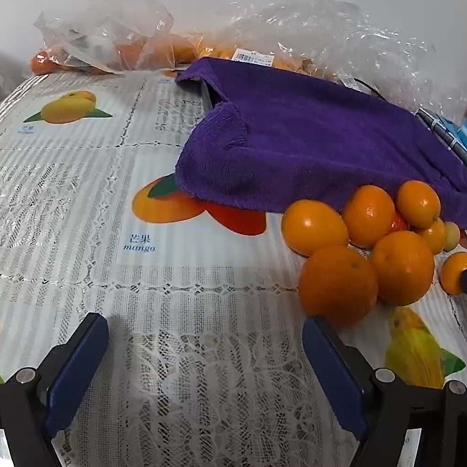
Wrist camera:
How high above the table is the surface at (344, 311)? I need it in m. 0.020 m
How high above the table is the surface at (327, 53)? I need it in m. 0.061 m
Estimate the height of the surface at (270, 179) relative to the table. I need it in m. 0.025 m
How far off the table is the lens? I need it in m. 0.120 m
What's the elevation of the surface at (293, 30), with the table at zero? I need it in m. 0.081 m
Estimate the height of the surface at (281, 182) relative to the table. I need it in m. 0.024 m
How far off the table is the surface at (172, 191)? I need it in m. 0.000 m
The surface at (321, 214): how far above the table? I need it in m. 0.027 m
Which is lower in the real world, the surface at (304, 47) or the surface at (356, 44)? the surface at (304, 47)
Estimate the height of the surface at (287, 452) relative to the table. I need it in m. 0.000 m
